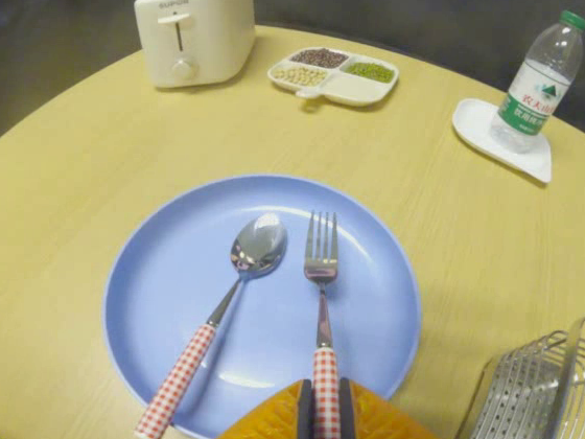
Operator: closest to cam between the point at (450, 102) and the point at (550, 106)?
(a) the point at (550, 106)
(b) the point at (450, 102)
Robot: (a) the point at (550, 106)
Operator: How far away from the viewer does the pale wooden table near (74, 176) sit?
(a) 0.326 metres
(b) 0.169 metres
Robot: (a) 0.326 metres
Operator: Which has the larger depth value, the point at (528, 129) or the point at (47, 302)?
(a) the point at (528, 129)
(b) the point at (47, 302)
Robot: (a) the point at (528, 129)
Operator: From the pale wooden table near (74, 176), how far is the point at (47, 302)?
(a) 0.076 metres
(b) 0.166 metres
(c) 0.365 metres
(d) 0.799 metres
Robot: (b) 0.166 metres
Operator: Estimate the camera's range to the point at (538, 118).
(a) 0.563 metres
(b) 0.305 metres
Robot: (b) 0.305 metres
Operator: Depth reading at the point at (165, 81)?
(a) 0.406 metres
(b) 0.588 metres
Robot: (a) 0.406 metres
